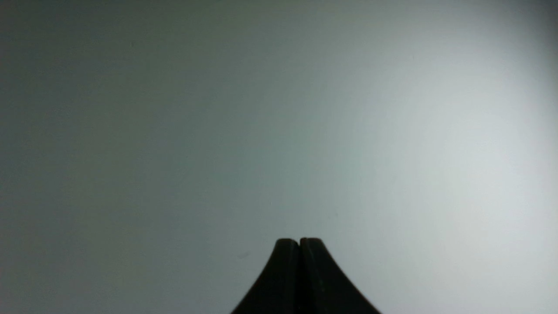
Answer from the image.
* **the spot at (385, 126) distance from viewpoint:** 14.6 in
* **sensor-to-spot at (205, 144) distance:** 13.5 in
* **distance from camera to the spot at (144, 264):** 12.5 in
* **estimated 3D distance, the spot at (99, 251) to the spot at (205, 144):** 4.7 in
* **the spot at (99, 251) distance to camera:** 12.4 in
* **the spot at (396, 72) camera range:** 15.1 in
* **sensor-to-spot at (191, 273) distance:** 12.6 in
